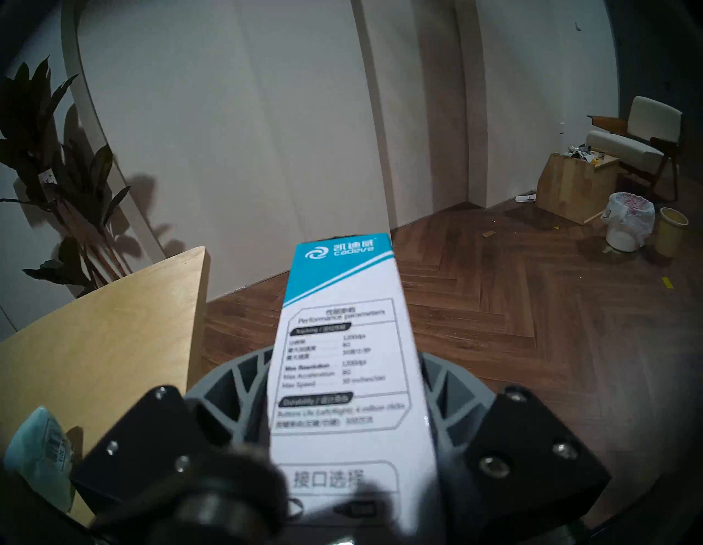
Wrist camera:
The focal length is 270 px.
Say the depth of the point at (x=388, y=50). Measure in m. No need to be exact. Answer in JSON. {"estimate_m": 1.34}
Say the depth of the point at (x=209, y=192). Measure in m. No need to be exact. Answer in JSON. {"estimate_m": 1.37}
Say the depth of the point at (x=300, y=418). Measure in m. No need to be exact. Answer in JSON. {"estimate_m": 0.08}
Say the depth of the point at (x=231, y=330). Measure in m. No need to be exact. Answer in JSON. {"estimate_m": 1.38}
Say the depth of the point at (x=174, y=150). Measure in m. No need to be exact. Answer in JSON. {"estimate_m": 1.21}
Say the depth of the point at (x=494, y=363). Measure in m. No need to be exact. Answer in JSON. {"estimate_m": 0.91}
